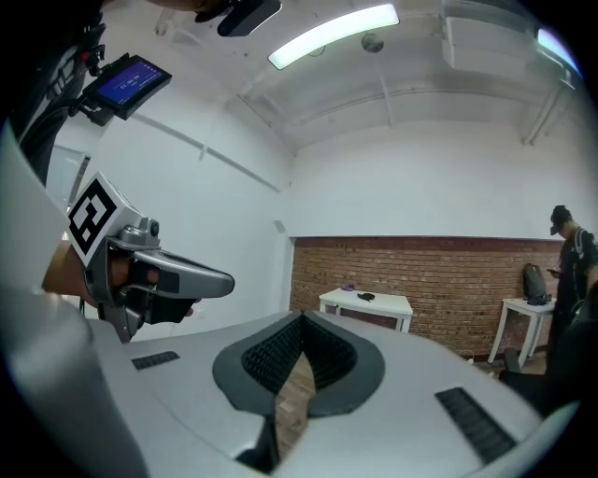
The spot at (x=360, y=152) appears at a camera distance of 174 cm.
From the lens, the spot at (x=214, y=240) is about 137 cm away.
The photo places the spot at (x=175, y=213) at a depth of 103 cm.
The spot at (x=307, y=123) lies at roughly 184 cm from the camera.
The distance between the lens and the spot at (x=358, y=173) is 173 cm.
